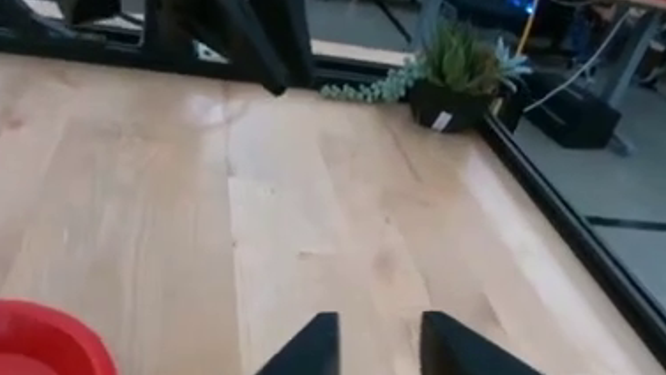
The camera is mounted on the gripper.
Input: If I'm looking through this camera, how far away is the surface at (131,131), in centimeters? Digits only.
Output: 51.4
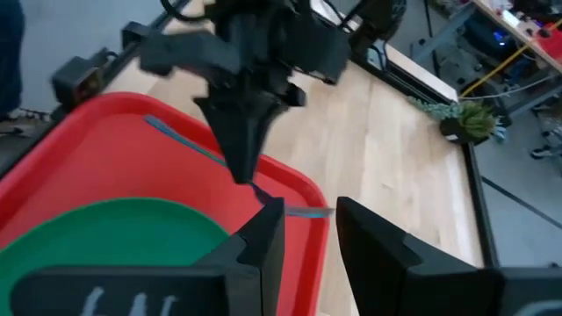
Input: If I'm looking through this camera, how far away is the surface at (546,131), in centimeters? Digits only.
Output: 353.4
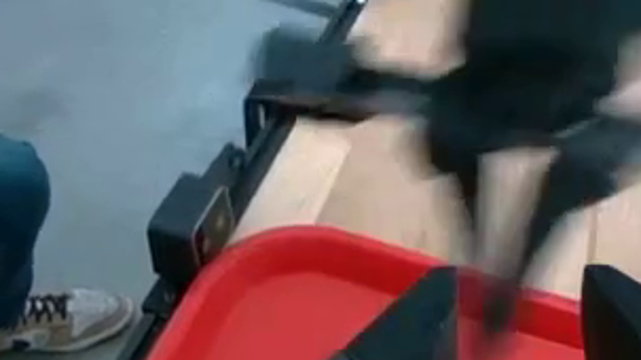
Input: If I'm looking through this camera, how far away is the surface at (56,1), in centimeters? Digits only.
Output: 204.4
